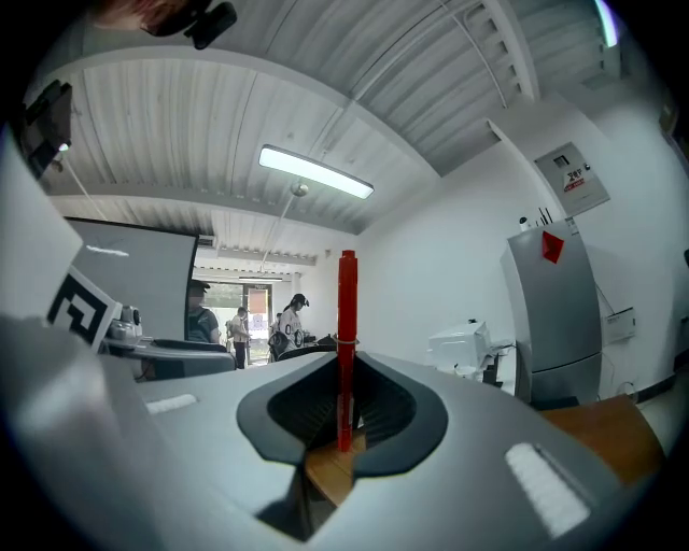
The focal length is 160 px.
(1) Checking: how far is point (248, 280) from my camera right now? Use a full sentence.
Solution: The depth of point (248, 280) is 4.2m.
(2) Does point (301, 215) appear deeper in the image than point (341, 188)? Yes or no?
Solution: Yes
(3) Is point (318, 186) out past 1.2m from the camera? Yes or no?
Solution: Yes
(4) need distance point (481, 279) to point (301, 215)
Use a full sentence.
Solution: Point (481, 279) and point (301, 215) sit about 2.5m from each other.
